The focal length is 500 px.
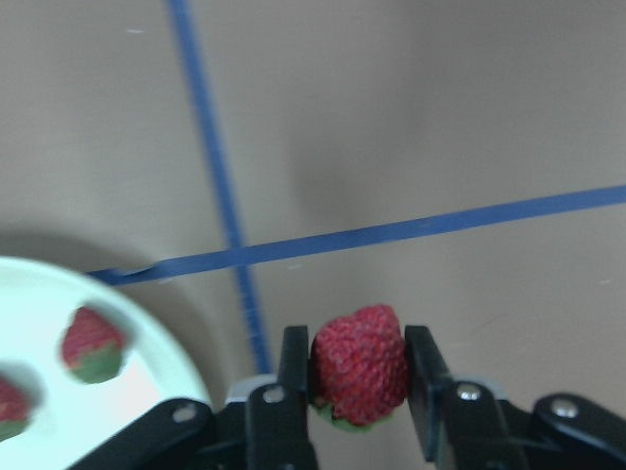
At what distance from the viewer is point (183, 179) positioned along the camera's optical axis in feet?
0.825

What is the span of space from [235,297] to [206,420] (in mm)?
164

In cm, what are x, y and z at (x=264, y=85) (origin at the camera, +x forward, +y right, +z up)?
(24.3, -2.4, 7.3)

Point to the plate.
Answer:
[113,430]

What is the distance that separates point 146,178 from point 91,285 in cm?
5.8

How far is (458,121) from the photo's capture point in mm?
252

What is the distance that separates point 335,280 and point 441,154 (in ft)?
0.284

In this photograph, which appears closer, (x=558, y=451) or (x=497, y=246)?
(x=558, y=451)

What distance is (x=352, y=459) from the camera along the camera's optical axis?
0.297m

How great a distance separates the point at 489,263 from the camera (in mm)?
272

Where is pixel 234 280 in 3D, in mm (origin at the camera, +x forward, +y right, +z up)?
(266, -42, -24)

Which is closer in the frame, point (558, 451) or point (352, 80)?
point (558, 451)

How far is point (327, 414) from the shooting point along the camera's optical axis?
140 millimetres

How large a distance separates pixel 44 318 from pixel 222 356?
0.094 metres

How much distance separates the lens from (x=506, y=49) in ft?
0.803

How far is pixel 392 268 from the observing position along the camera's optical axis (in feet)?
0.883

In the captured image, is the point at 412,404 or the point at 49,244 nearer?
the point at 412,404

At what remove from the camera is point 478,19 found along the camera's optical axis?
241 millimetres
